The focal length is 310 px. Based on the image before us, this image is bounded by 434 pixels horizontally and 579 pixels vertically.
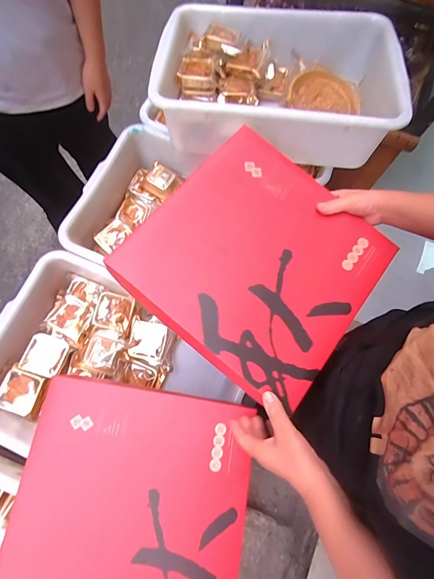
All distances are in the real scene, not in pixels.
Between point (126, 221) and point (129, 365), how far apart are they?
13.99 inches

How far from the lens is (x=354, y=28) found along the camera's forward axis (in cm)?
75.6

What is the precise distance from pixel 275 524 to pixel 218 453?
789 millimetres

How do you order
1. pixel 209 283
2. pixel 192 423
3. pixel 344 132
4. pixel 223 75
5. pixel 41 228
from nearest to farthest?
pixel 209 283
pixel 192 423
pixel 344 132
pixel 223 75
pixel 41 228

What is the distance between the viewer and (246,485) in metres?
0.52

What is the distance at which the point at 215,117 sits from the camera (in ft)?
2.02

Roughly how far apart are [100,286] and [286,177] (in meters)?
0.47

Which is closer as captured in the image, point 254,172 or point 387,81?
point 254,172

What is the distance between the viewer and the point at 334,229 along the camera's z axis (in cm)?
53.5

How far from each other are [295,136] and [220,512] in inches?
27.25

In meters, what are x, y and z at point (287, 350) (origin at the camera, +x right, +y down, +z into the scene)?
(0.105, 0.090, 0.468)

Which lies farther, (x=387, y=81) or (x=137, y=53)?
(x=137, y=53)

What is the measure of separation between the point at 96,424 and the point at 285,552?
2.999 feet

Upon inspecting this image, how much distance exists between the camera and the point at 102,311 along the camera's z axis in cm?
69.8

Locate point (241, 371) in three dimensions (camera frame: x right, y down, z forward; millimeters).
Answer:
(35, 117, 449)

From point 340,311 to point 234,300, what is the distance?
17.0 cm

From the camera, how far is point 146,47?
1.84 m

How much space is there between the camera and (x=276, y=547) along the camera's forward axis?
103.2 centimetres

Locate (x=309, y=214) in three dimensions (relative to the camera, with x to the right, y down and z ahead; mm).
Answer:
(156, -127, 530)

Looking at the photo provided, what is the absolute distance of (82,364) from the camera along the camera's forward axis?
670mm

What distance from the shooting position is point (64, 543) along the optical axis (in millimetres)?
466

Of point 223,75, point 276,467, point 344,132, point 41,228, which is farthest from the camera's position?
point 41,228

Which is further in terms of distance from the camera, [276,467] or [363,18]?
[363,18]
